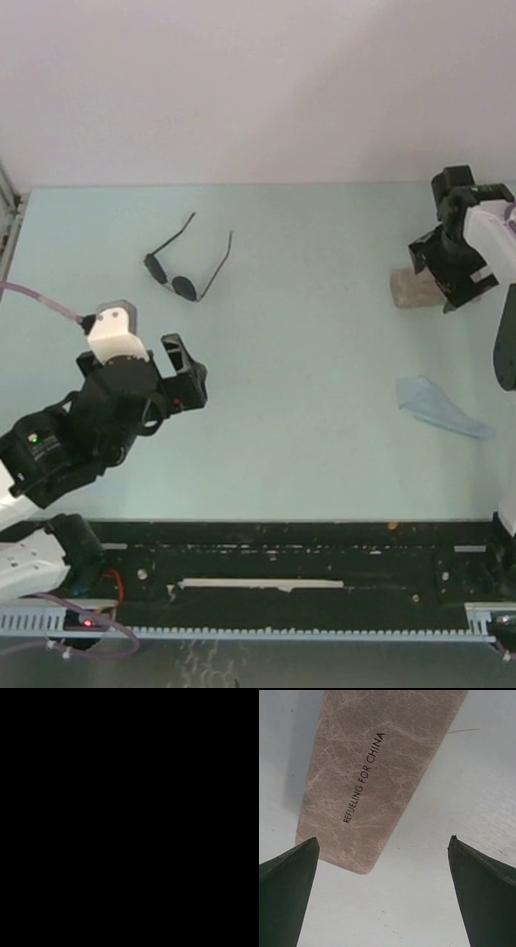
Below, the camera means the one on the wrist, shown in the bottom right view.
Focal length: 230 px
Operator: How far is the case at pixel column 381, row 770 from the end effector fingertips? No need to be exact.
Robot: 2 in
